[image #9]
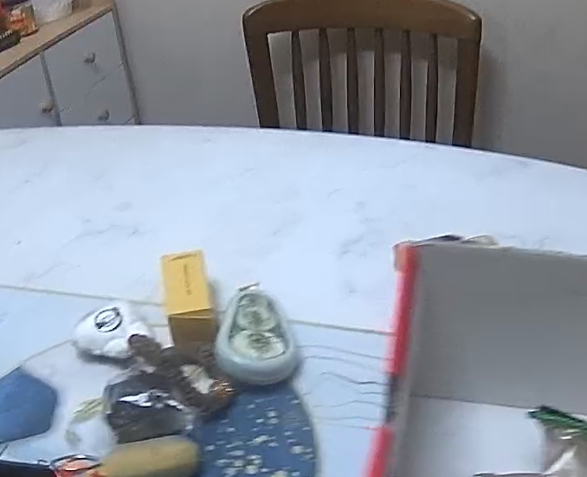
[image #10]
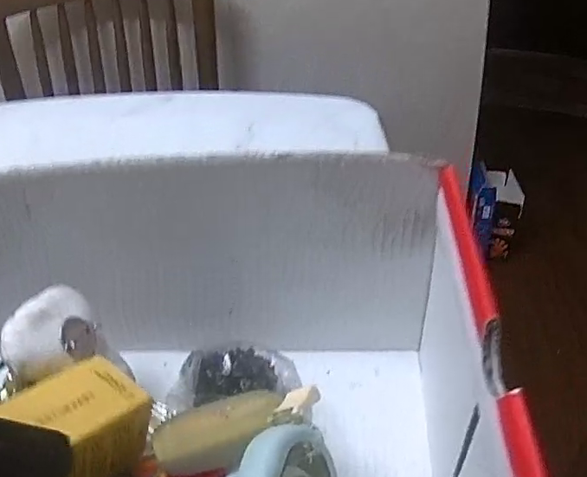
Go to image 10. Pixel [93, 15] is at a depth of 1181 millimeters.
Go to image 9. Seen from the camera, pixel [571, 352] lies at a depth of 336 millimeters.
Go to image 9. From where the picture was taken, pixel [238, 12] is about 1327 millimeters away.
